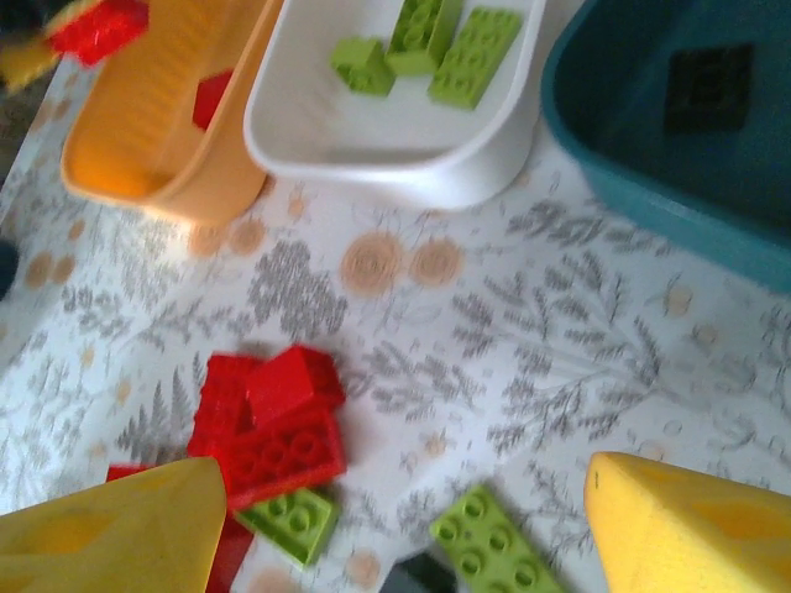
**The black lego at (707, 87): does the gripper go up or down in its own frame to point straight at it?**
up

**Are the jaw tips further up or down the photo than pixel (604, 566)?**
up

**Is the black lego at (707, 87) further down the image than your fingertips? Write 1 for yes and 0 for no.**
0

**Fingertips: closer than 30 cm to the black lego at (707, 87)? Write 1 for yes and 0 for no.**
1

